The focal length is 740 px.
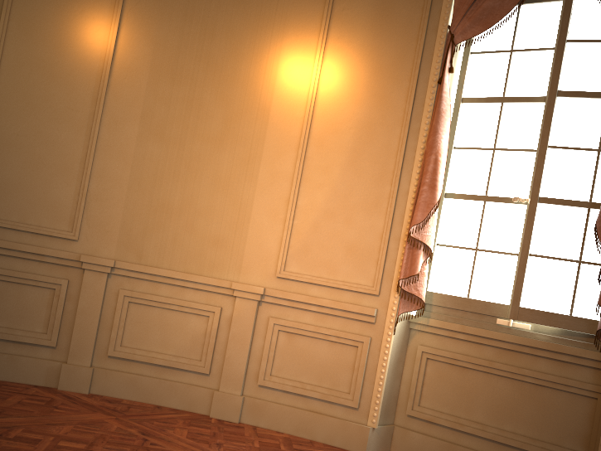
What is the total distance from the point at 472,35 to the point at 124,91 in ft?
7.45

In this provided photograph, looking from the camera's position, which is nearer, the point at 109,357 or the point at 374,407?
the point at 374,407

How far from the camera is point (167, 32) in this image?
4989 millimetres

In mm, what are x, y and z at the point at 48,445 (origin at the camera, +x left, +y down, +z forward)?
(1191, 1041, 3454)

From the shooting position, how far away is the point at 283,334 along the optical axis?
4731mm

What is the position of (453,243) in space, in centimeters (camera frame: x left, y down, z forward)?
(-96, 11, 461)

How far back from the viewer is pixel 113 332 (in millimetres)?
4827

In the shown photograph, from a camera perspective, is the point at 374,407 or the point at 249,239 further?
the point at 249,239

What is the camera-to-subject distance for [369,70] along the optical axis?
477 cm

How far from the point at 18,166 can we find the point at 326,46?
2.13 m

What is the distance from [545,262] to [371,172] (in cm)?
122

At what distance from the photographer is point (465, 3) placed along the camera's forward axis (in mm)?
4549

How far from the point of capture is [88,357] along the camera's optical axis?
479 centimetres

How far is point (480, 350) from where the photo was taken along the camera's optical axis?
14.3 ft

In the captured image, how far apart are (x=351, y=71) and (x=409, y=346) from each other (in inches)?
71.6

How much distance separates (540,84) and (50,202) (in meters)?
3.17

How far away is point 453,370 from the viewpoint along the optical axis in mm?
4461

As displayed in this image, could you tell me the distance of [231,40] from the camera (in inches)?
196

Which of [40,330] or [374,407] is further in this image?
[40,330]

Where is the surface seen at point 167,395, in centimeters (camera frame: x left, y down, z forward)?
(87, 112, 479)

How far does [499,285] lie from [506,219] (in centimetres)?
40
